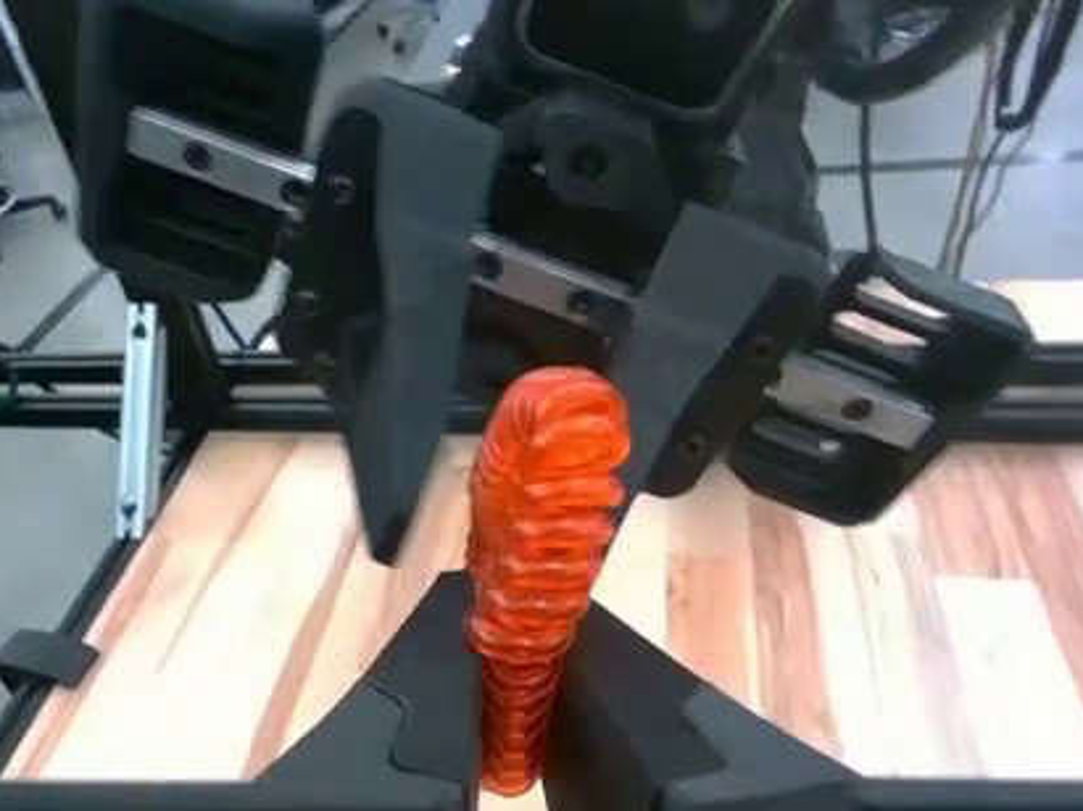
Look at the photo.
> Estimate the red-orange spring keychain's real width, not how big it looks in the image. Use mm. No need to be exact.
Around 12 mm
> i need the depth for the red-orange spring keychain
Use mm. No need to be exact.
Around 77 mm
